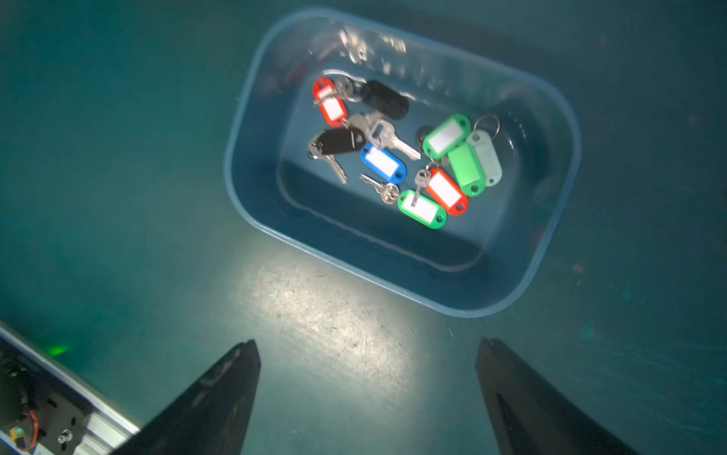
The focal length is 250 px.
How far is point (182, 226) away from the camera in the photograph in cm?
28.5

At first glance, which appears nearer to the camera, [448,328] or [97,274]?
[448,328]

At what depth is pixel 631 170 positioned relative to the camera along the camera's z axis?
22.5 cm

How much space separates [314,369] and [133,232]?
9.95 inches

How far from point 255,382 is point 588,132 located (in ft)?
1.00

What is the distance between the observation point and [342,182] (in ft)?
0.84

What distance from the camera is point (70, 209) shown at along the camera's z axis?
30.3 cm

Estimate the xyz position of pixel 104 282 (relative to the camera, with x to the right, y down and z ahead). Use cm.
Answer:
(-30.5, 7.0, 30.1)

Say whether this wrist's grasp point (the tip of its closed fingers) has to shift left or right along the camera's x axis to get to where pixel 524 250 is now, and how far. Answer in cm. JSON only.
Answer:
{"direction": "right", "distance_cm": 11.6}

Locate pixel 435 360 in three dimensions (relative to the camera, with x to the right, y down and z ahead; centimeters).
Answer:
(7.3, 13.1, 25.4)

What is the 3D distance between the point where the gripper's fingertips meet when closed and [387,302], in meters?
0.17

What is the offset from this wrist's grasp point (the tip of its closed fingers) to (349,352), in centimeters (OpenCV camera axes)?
(-1.8, 7.8, 17.0)

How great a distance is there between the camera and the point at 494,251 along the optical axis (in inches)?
8.92

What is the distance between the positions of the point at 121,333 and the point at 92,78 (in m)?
0.28

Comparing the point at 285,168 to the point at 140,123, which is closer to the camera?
the point at 285,168

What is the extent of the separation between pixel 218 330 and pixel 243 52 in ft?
0.93

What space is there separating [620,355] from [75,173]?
1.974ft

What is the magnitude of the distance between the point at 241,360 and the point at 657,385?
35.1 cm

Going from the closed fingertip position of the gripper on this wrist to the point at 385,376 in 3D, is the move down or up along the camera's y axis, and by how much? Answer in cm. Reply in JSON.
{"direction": "down", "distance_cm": 9.9}

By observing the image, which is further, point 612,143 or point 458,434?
point 458,434

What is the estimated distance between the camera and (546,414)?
0.06 m

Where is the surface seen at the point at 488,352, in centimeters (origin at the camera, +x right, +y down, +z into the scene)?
(4.7, 4.6, 9.5)

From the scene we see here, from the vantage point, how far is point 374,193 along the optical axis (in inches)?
10.02

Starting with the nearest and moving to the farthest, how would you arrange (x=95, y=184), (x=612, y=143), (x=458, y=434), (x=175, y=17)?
(x=612, y=143), (x=458, y=434), (x=175, y=17), (x=95, y=184)

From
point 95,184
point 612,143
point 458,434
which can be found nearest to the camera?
point 612,143

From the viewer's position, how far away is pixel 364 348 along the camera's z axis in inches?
10.35

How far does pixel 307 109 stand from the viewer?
260 millimetres
